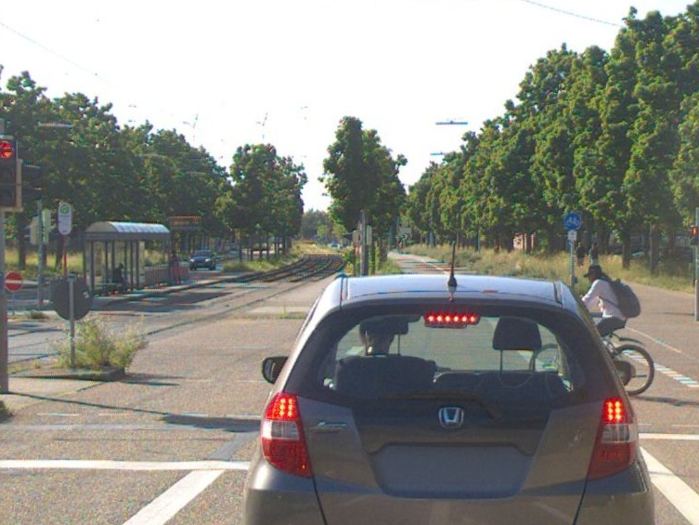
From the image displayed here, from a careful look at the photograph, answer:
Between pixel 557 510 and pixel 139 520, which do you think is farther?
pixel 139 520

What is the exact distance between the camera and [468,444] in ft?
18.6

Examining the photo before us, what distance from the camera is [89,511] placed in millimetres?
10095

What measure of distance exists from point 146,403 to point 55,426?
2449 millimetres

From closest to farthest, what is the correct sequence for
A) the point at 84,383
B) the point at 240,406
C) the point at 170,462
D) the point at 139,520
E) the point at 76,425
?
the point at 139,520 → the point at 170,462 → the point at 76,425 → the point at 240,406 → the point at 84,383

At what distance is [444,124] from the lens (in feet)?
243

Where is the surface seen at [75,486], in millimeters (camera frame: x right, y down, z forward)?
(-1974, 1548, 11107)

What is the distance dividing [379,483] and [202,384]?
15.5m

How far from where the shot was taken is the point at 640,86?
6481 cm

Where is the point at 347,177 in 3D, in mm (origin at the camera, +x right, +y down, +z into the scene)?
(-58, -3036, 56572)

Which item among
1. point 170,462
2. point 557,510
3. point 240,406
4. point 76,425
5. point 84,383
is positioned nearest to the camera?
point 557,510

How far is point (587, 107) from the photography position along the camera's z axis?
78281 millimetres

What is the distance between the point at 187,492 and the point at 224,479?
700 millimetres

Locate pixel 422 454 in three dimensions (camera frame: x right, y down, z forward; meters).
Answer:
(0.28, 0.69, 5.68)

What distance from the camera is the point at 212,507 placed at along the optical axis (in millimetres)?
10098

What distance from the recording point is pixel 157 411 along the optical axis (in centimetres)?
1709

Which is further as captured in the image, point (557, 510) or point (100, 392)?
point (100, 392)

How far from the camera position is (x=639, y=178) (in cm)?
6531

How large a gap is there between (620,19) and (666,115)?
42.0ft

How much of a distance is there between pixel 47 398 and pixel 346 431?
13785 mm

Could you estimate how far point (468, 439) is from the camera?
19.0 feet

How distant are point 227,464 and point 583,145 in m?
66.9
